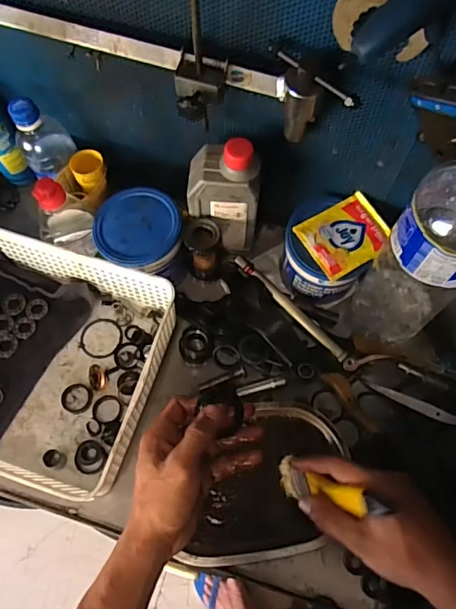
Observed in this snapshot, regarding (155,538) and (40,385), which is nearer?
(155,538)

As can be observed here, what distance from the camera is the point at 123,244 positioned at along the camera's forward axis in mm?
553

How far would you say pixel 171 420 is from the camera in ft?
1.484

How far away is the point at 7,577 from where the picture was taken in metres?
1.246

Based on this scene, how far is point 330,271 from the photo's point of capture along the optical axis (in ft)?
1.745

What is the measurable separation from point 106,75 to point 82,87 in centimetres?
4.1

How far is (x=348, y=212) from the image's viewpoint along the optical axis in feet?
1.847

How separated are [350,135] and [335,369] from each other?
26.5 centimetres

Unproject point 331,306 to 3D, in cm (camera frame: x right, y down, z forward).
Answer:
(13.4, 0.3, 61.8)

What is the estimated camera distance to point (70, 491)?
461 mm

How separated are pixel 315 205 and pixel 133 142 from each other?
0.780 feet

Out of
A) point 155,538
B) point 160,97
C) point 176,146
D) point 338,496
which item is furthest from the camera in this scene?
point 176,146

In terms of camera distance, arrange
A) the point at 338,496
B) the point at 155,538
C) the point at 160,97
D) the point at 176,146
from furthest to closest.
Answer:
the point at 176,146 > the point at 160,97 > the point at 338,496 > the point at 155,538

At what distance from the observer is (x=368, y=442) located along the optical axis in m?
0.539

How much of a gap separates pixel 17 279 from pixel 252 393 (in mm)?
330

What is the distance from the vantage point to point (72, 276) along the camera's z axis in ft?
1.973

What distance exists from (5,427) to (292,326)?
1.171ft

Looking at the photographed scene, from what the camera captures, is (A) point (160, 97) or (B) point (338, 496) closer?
(B) point (338, 496)

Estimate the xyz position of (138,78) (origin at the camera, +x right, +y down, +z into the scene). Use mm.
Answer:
(-95, -239, 507)

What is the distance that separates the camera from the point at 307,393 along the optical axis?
1.880 ft

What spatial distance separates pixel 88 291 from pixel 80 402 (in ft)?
0.446

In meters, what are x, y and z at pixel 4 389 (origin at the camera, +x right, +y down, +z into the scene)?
(-0.264, 0.100, 0.565)
